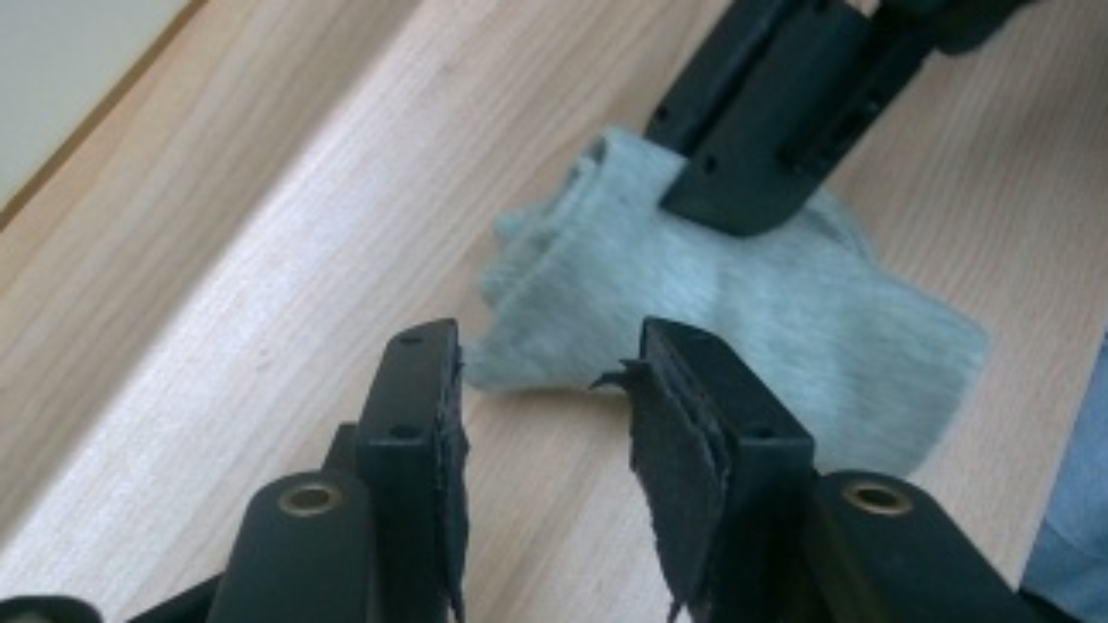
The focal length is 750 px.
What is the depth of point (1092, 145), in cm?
18.0
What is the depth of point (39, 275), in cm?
15.3
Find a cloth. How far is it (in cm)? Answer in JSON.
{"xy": [860, 350], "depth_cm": 12.7}
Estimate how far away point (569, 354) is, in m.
0.132
